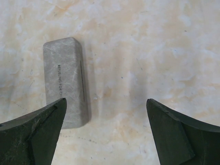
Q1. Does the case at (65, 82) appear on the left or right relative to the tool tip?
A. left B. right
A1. A.

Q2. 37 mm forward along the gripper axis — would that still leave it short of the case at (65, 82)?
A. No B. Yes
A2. B.

